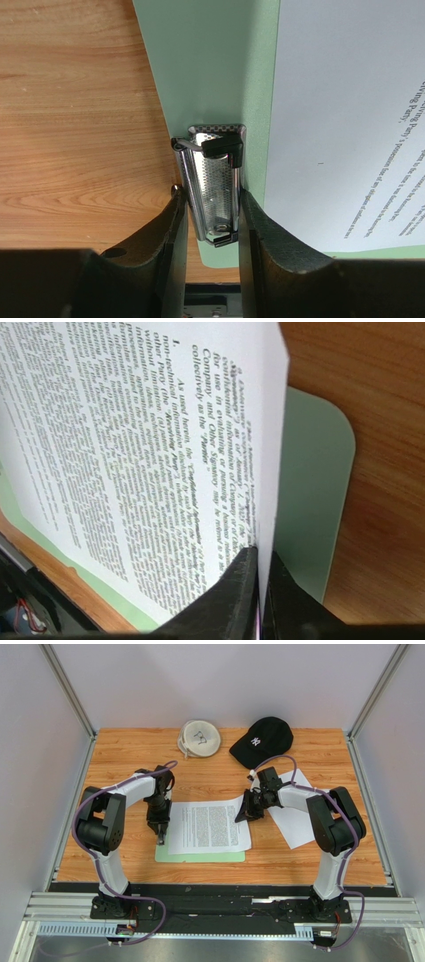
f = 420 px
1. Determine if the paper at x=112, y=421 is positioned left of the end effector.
yes
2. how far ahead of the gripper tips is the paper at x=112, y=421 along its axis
roughly 60 mm
